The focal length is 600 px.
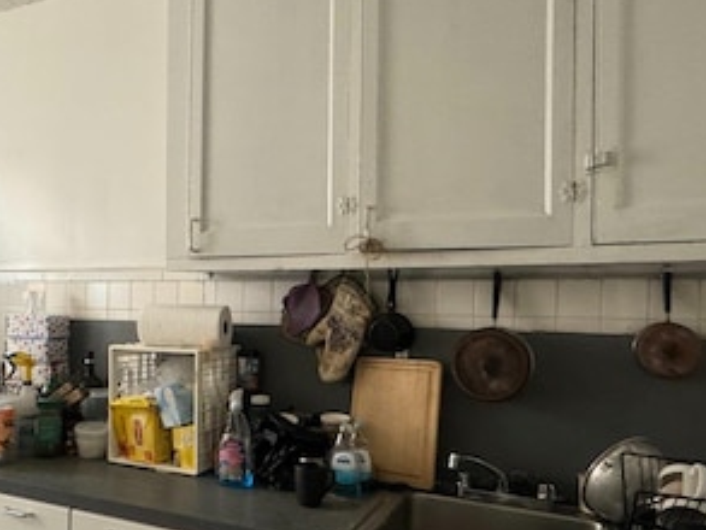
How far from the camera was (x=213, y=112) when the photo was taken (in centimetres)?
171

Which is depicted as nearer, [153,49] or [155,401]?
[155,401]

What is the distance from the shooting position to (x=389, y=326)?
5.70ft

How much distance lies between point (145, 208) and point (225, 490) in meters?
1.06

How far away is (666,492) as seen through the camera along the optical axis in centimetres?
129

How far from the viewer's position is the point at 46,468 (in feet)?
5.32

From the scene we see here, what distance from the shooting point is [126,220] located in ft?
6.94

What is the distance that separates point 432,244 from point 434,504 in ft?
2.25

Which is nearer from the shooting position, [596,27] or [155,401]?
[596,27]

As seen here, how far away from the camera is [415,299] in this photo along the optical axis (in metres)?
1.80

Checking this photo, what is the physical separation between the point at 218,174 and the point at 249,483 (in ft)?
2.86

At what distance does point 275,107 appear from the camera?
1651 millimetres

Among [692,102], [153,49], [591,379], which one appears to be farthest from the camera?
[153,49]

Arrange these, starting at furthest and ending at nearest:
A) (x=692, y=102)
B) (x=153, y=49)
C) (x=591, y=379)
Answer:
1. (x=153, y=49)
2. (x=591, y=379)
3. (x=692, y=102)

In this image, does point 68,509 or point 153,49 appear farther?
point 153,49

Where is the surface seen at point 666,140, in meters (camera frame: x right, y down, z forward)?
(0.61, -0.24, 1.37)

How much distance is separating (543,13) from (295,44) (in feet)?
1.96

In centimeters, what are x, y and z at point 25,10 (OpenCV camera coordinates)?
(-135, -102, 233)

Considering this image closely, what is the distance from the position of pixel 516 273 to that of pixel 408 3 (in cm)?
74

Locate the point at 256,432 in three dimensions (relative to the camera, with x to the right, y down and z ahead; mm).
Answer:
(-296, 494, 1682)

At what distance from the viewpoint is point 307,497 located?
1441 mm

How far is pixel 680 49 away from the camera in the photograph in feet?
4.52

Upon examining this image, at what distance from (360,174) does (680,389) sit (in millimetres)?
935
